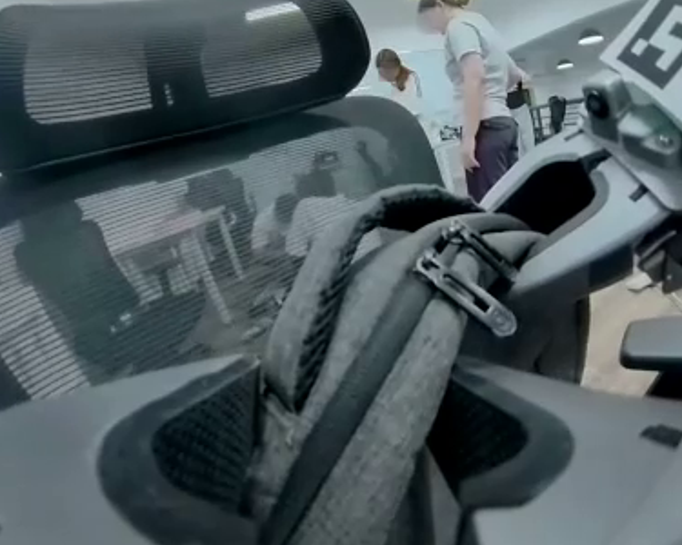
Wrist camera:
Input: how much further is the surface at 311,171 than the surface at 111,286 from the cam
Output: 81 millimetres.
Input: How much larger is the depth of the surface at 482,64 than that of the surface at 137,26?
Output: About 705 millimetres further away.
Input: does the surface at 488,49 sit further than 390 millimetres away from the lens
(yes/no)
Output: Yes
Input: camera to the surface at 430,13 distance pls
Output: 909 millimetres, roughly.
